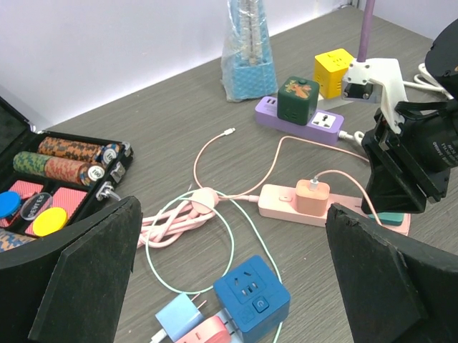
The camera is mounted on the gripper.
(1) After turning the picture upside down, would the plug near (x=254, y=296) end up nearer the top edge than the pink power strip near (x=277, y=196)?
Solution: yes
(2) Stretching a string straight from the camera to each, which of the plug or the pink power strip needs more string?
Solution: the pink power strip
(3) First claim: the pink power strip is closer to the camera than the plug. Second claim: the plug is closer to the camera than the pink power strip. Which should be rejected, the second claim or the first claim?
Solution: the first claim
